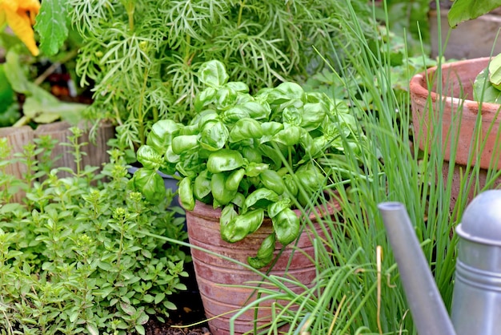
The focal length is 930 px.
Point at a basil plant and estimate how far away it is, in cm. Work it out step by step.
Position in the image: (247, 155)
Edges: (134, 175), (356, 137)
Apparent size = √((356 − 134)² + (175 − 137)²) = 225 px
Real size ≈ 31.0 cm
Depth = focal length × real size / apparent size = 930 × 31.0 / 225 = 128.1 cm
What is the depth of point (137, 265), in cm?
139.0
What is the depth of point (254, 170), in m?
1.234
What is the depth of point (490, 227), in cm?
94.2
